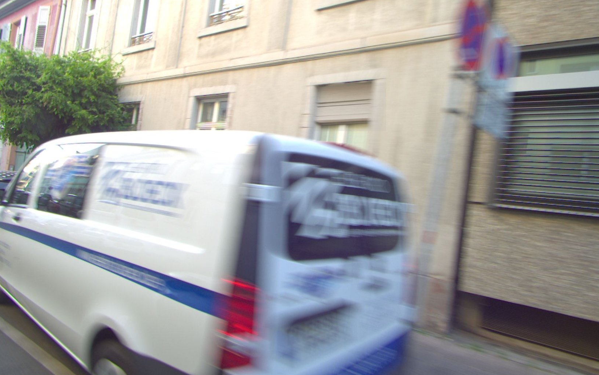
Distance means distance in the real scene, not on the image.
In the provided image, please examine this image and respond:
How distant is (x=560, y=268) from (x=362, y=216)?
11.3 ft

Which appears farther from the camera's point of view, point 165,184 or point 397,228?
point 397,228

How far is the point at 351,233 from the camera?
1.96 meters

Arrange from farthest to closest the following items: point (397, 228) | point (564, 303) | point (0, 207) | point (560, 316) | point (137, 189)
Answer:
1. point (560, 316)
2. point (564, 303)
3. point (0, 207)
4. point (397, 228)
5. point (137, 189)

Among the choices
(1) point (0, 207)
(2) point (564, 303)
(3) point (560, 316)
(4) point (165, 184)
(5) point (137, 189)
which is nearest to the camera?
(4) point (165, 184)

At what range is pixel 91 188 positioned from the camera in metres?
2.45

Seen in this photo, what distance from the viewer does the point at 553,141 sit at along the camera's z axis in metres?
4.45

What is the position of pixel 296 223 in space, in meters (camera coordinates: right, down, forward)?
(-0.02, 0.16, 1.66)

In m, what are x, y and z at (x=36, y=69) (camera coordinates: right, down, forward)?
(-6.34, -2.73, 8.75)

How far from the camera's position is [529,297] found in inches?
168

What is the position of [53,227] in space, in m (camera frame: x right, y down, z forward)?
(-1.81, 0.28, 2.62)

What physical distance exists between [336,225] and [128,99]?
947 centimetres

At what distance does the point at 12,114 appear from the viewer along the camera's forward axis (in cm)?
826

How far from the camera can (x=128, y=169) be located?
222 cm

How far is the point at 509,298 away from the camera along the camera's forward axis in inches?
173

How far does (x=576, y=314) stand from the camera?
4020 mm

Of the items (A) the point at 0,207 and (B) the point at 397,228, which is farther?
(A) the point at 0,207

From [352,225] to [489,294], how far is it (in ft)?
11.4

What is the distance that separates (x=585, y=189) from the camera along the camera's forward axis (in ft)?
13.4

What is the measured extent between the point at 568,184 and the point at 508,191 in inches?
23.7

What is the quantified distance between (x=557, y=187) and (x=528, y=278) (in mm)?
1127

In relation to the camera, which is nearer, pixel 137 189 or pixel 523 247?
pixel 137 189

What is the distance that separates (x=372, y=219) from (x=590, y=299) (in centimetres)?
347
